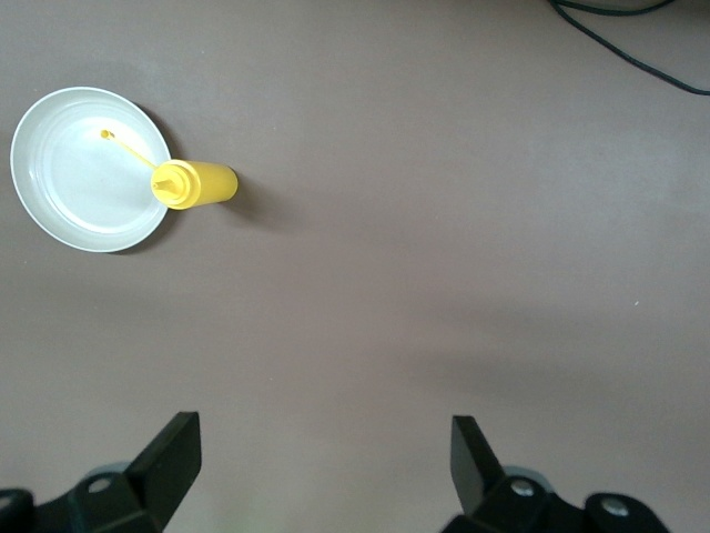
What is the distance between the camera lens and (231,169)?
54.3 centimetres

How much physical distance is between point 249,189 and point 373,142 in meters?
0.168

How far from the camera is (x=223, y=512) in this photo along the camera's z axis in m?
0.644

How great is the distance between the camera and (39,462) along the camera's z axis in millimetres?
628

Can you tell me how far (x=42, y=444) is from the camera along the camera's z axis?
2.043ft

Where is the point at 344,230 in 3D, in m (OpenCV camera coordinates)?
(-0.018, -0.049, 0.557)

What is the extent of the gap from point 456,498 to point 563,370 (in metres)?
0.247

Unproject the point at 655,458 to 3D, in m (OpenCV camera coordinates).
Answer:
(0.434, 0.277, 0.621)

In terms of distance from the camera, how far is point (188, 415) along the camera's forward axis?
0.472 feet

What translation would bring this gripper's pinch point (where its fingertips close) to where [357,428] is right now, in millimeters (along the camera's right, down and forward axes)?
(10, 168, 450)

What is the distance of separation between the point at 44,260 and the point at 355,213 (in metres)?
0.421

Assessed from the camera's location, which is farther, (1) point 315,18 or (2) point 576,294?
(2) point 576,294

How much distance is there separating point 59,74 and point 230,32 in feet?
0.720

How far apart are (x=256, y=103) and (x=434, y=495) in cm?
60.1

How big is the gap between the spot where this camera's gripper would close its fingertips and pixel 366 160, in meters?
0.424

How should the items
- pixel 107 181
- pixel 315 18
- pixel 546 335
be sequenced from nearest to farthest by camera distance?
pixel 315 18, pixel 107 181, pixel 546 335

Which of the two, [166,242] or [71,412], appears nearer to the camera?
[166,242]

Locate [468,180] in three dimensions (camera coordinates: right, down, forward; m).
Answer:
(0.141, -0.112, 0.545)

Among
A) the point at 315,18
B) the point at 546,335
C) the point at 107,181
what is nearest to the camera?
the point at 315,18

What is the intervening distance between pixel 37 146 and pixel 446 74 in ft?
1.682

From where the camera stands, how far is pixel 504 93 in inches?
20.66

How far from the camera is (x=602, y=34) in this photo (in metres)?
0.511

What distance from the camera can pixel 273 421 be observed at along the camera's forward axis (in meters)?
0.613

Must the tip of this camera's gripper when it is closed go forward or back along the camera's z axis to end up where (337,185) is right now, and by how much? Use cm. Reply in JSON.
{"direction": "forward", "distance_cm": 38.2}

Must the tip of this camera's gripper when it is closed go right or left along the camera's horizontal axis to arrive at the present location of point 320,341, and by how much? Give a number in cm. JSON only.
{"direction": "left", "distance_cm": 4.1}

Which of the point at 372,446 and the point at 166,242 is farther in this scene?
the point at 372,446

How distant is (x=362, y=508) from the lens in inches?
25.19
